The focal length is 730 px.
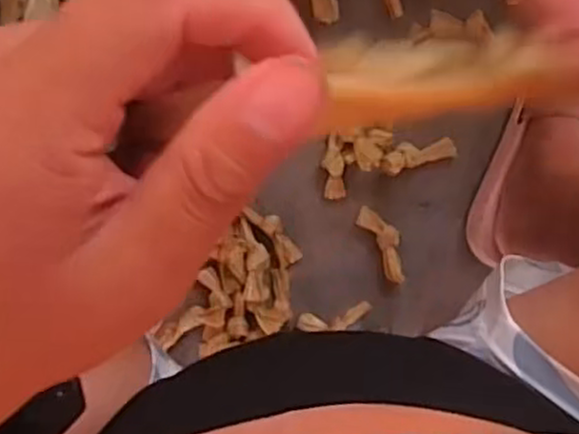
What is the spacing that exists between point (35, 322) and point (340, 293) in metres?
0.570

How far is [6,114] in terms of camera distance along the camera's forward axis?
0.136 meters

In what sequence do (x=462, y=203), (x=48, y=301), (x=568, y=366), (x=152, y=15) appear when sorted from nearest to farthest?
(x=152, y=15)
(x=48, y=301)
(x=568, y=366)
(x=462, y=203)

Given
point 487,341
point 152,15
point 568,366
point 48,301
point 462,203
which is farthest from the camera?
point 462,203

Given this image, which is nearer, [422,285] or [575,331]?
[575,331]

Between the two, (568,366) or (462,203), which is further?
(462,203)

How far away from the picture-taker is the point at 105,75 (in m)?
0.136

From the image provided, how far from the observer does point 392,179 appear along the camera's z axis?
712 mm

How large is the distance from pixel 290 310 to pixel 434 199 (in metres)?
0.179

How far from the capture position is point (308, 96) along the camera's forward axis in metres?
0.142

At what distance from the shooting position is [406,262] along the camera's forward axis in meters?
0.727

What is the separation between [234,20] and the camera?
0.476ft

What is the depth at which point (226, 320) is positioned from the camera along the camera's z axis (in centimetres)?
70.7

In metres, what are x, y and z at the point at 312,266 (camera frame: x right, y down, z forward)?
(0.023, 0.050, 0.720)

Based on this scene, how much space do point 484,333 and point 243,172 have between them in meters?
0.315

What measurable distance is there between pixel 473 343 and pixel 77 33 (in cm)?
34.6

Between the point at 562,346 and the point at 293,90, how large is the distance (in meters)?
0.292

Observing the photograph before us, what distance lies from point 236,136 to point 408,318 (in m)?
0.611

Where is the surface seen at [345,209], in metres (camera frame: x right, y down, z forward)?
(0.055, -0.007, 0.712)

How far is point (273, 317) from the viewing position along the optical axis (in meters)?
0.710

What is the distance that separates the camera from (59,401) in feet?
0.928

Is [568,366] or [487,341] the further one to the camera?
[487,341]

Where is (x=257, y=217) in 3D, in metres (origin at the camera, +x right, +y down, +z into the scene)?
(-0.031, 0.000, 0.701)
